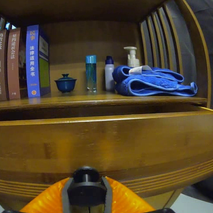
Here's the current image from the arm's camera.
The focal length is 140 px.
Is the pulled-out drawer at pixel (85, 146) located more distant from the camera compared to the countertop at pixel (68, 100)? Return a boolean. false
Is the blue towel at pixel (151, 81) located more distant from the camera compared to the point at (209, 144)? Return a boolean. true
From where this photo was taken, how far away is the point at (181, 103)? 25.8 centimetres
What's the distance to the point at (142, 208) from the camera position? 7.0 centimetres
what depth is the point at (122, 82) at 30.4 centimetres
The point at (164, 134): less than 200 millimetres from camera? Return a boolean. true
